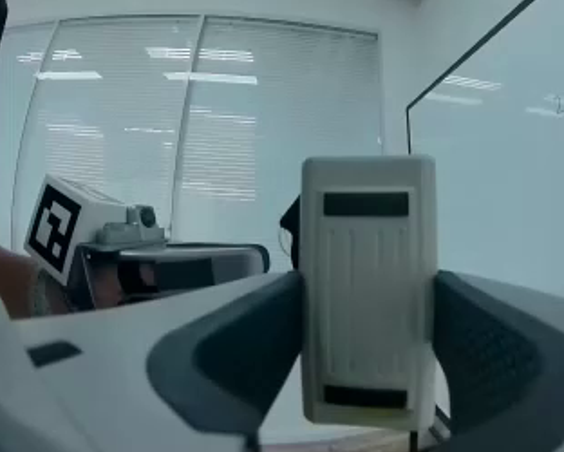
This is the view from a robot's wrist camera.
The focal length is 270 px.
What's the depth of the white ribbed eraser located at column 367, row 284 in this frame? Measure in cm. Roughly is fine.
10 centimetres
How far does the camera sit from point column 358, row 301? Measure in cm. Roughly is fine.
10 centimetres
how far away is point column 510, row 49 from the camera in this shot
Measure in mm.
396 millimetres
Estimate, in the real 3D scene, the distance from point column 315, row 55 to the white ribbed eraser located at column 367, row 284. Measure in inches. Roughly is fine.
66 inches
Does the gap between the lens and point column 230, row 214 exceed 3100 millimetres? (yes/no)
no
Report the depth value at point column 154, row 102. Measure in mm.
1477 millimetres
